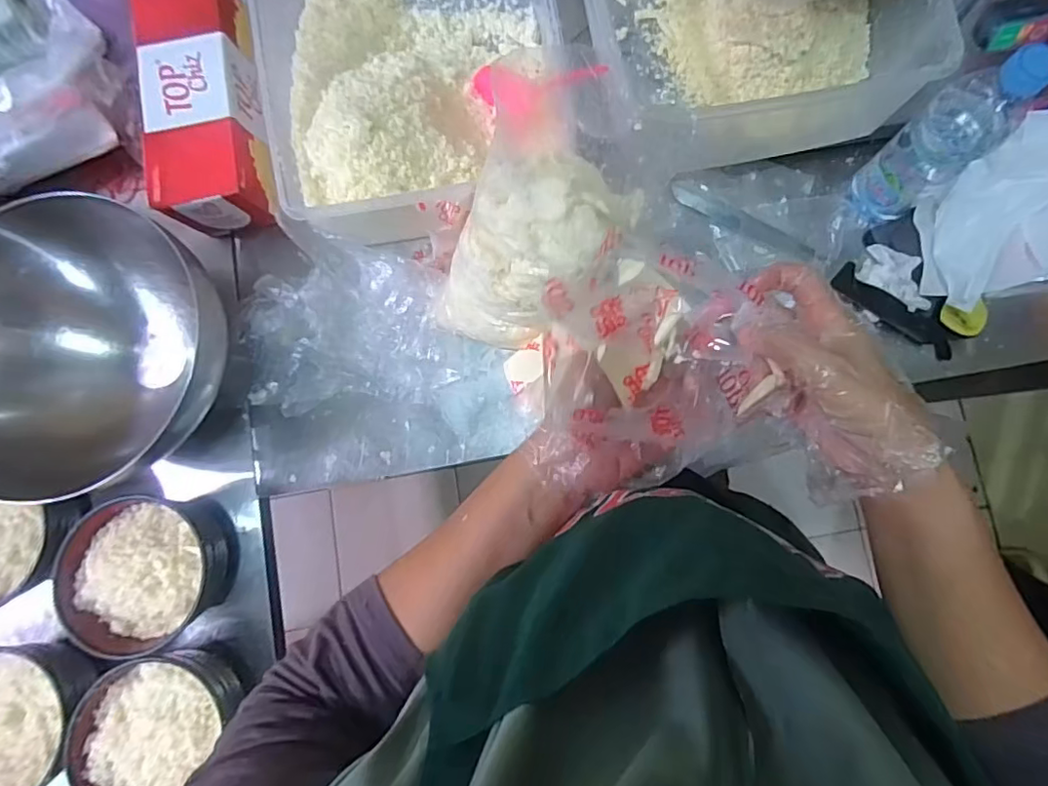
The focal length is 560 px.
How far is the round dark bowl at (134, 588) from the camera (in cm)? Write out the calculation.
Opposite edges: (52, 576), (236, 576)
Actual size ~ 18.2 cm
Size in pixels = 236 - 52 = 184 px
Distance = focal length * actual size / size in pixels = 560 * 18.2 / 184 = 55.4 cm
